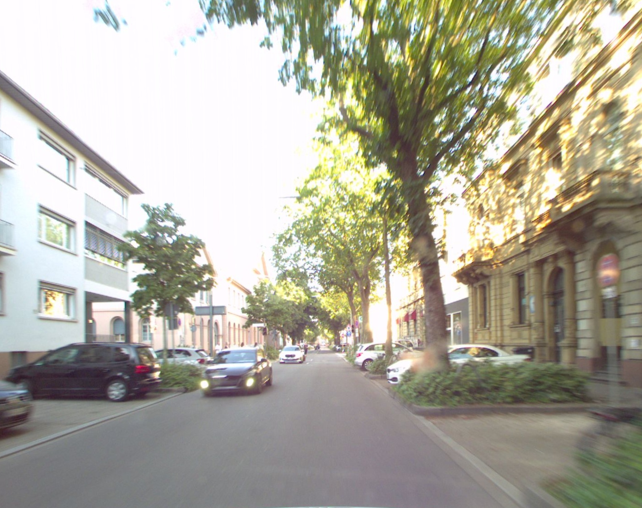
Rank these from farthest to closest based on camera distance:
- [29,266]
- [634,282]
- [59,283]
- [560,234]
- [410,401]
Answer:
[59,283], [29,266], [560,234], [634,282], [410,401]

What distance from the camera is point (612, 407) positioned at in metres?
3.77

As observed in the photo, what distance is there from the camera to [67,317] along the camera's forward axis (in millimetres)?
19931

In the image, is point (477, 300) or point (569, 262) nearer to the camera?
point (569, 262)

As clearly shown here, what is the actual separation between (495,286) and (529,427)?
51.3 feet

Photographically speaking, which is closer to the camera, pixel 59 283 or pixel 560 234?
pixel 560 234

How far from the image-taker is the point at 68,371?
11987mm

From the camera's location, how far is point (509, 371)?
10.2m

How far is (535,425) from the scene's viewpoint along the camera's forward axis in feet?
23.7

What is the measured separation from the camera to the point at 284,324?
54517 mm

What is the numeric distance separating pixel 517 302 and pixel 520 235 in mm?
2885

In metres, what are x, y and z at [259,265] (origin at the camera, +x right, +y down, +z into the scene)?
(-10.70, 2.40, 78.47)

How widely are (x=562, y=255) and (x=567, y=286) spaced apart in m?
1.10

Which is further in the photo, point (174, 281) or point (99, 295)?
point (99, 295)

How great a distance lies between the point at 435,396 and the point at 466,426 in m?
1.83

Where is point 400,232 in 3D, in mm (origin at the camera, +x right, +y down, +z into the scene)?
(1958, -461, 11381)

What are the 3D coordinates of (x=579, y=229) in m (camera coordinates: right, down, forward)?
(8.01, -0.65, 14.36)

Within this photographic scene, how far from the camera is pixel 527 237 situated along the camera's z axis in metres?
19.0

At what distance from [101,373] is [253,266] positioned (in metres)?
56.3

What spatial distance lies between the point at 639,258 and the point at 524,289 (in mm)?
7959

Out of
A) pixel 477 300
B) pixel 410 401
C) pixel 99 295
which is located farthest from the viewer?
pixel 477 300

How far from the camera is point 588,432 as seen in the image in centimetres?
371

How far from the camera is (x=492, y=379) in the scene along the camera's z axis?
933 centimetres
